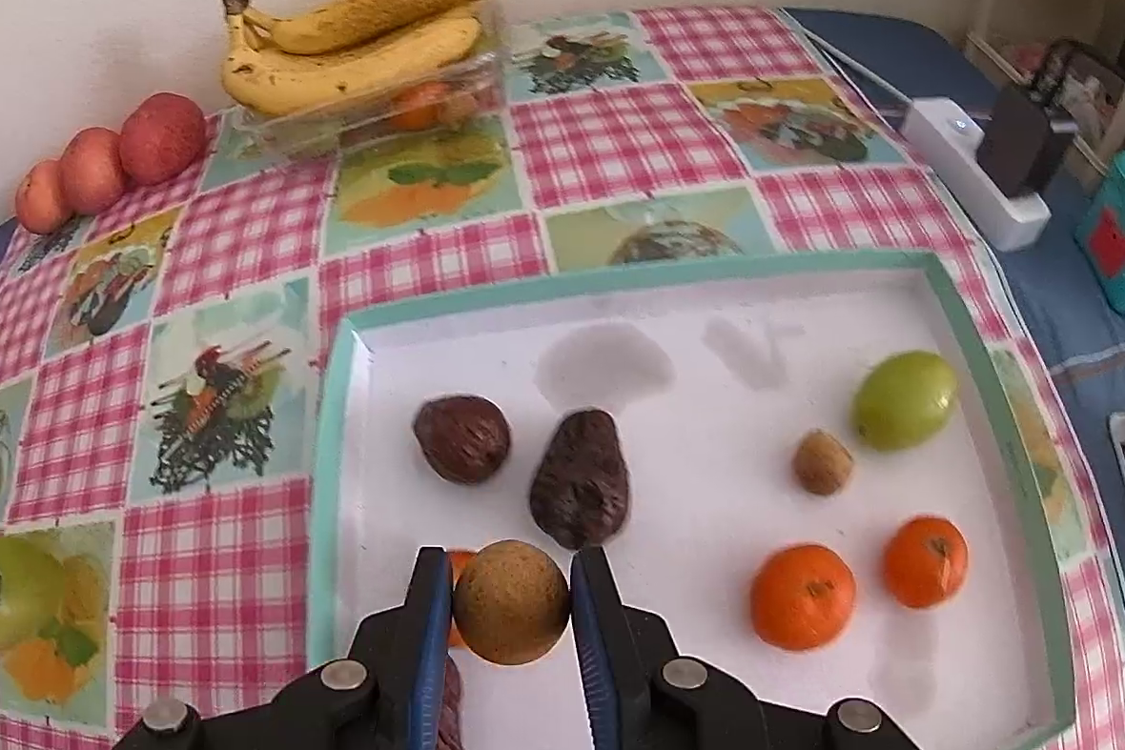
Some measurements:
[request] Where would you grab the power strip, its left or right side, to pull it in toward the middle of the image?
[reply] Left
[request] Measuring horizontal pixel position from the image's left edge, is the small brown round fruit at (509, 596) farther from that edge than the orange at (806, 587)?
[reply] No
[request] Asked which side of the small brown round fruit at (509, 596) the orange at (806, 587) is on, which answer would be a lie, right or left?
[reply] Left
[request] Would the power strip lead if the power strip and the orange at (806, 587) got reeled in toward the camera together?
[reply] No
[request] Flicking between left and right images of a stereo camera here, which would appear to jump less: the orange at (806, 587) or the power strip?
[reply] The power strip
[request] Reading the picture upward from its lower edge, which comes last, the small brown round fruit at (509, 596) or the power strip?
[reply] The power strip
